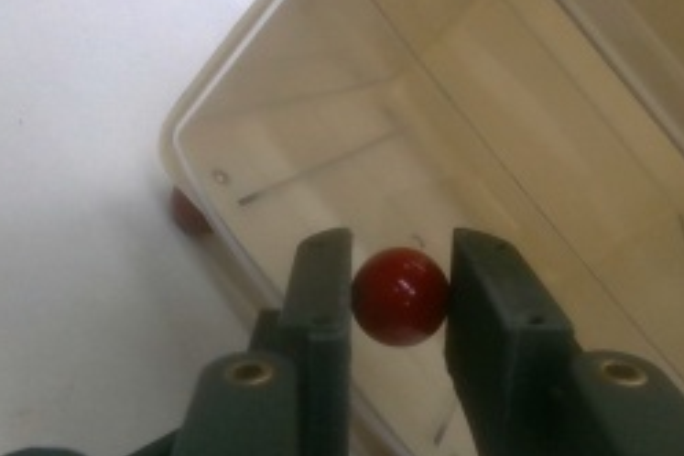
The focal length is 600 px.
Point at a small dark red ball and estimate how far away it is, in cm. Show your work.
Position in the image: (399, 284)
Endpoints: (399, 248), (399, 344)
Apparent size = 344 - 248 = 96 px
Actual size ~ 1.5 cm
Depth = focal length * actual size / apparent size = 600 * 1.5 / 96 = 9.4 cm
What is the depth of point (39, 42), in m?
0.17
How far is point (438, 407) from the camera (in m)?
0.16
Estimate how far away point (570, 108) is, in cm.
24.0
